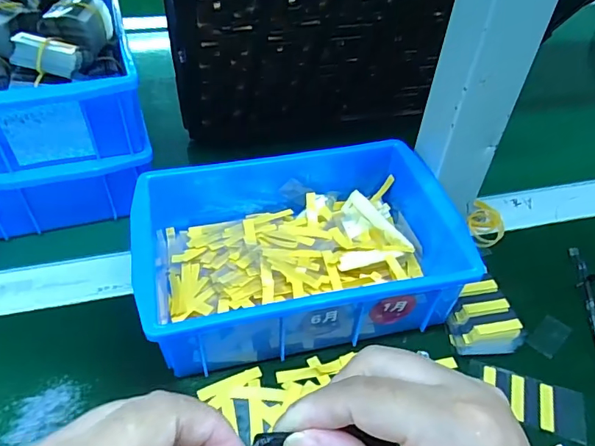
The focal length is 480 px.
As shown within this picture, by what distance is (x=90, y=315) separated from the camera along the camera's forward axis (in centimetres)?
32.1

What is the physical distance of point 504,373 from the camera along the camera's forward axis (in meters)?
0.306

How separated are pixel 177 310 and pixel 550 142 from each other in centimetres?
177.6

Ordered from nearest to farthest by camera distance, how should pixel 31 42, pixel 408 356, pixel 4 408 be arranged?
pixel 408 356 < pixel 4 408 < pixel 31 42

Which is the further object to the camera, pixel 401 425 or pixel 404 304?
pixel 404 304

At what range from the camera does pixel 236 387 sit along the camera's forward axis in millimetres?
290

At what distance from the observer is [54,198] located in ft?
1.180

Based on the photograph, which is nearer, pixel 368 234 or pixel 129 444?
pixel 129 444

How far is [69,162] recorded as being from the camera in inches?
13.48

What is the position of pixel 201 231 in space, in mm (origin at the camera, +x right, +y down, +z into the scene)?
(-71, 7, 358)

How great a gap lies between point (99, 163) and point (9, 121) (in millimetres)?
61

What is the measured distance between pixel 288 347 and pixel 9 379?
170mm

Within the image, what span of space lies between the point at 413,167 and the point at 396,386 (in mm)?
207

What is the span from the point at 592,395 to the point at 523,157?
1733 mm

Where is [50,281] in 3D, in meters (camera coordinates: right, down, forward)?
(-0.178, 0.042, 0.346)

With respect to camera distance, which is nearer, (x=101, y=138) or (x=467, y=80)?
(x=467, y=80)

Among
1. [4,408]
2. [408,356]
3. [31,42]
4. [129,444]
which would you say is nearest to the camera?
[129,444]

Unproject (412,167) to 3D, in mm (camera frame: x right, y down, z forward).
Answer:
(83, -40, 345)

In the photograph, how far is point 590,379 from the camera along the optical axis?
0.307 meters

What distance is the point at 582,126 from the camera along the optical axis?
164.0 cm

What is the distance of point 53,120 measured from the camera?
318 mm

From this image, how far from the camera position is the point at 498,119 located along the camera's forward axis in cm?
31.4

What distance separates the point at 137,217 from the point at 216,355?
0.101 meters
